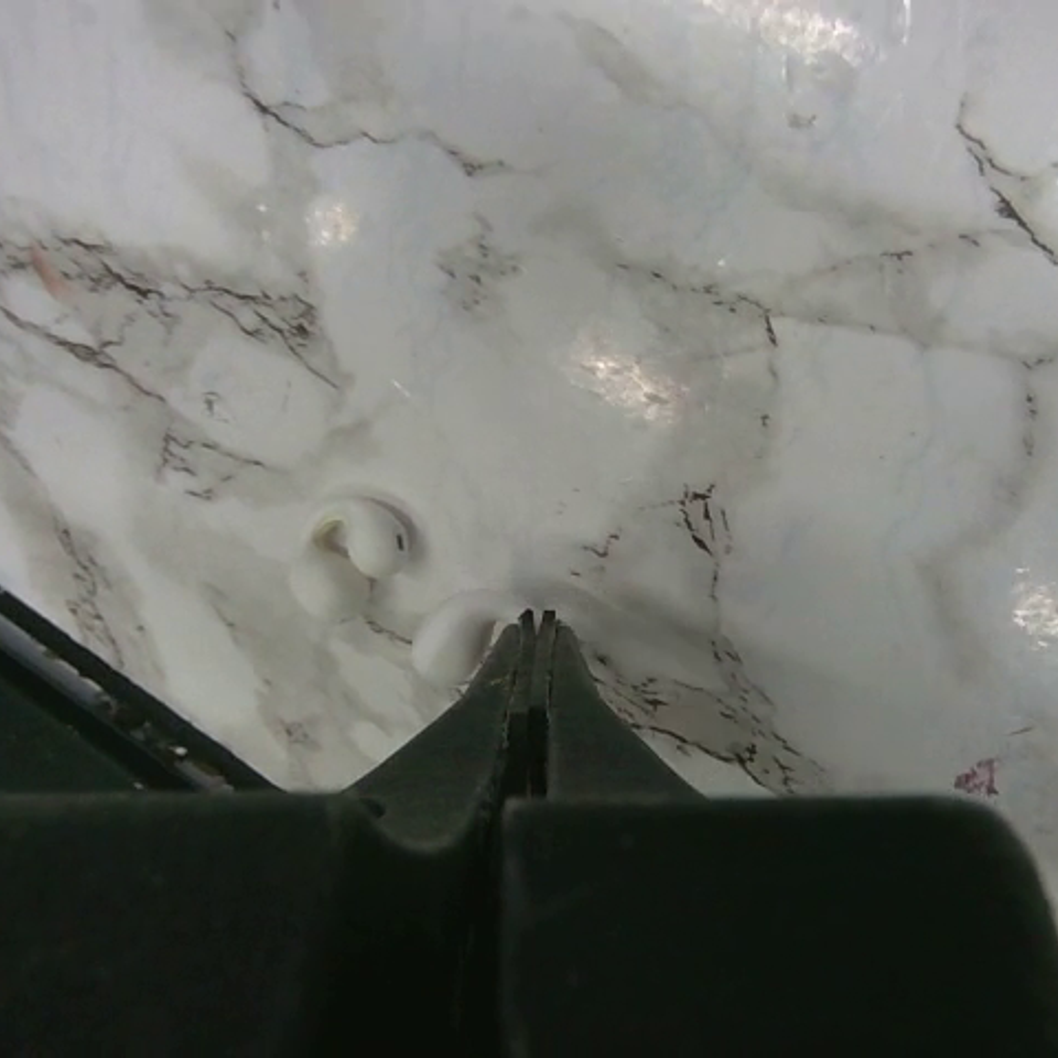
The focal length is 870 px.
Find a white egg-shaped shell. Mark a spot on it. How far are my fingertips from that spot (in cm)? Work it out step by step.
Where the fingertips would meet: pixel (541, 648), depth ≈ 14.9 cm
White egg-shaped shell: pixel (455, 633), depth ≈ 17.6 cm
Forward = object depth − fingertip depth = 17.6 − 14.9 = 2.7 cm
Right of the fingertips ≈ -1.9 cm
Down from the fingertips ≈ 0.1 cm
Distance = √(forward² + right² + down²) = √(2.7² + (-1.9)² + 0.1²) = 3.3 cm
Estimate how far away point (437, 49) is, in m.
0.146
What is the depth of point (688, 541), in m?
0.160
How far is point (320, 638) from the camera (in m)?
0.198
